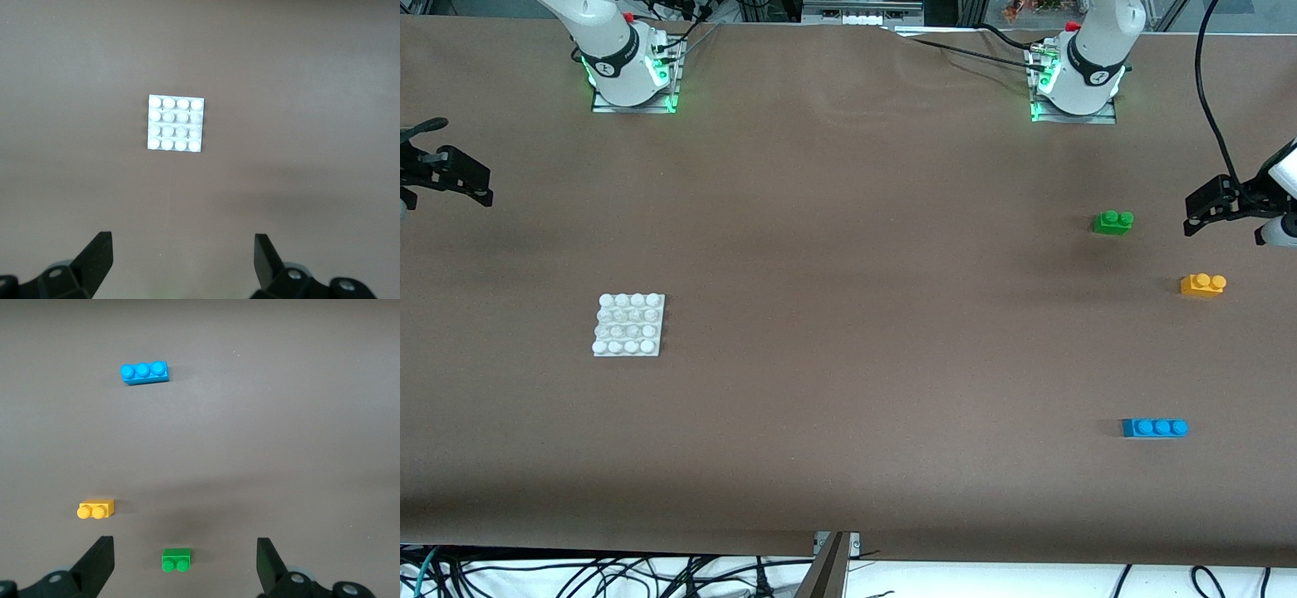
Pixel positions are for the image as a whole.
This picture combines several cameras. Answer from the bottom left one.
Input: Exercise: find the lateral displacement from the fingertips to the blue three-stud brick located at (144, 373).
Options: 10.7cm right | 10.7cm left
Output: 10.7cm left
Input: What's the range from the camera to the yellow block located at (97, 509)?
Options: 91.0cm | 50.8cm | 292.0cm | 163.0cm
Output: 50.8cm
Input: does the gripper need to shift right to line up with the yellow block located at (97, 509)
Options: No | Yes
Output: No
Input: Are the gripper fingertips closer than 20cm to the green two-stud brick located at (176, 559)?
Options: No | Yes
Output: No
Input: What vertical correction in the tool frame aligns the tool tip with the blue three-stud brick located at (144, 373)?
Options: 19.1cm down | 19.1cm up
Output: 19.1cm up
Input: What is the projected distance from the fingertips to the blue three-stud brick located at (144, 373) along the approach direction?
Options: 13.1cm | 8.1cm | 21.3cm | 34.4cm
Output: 34.4cm
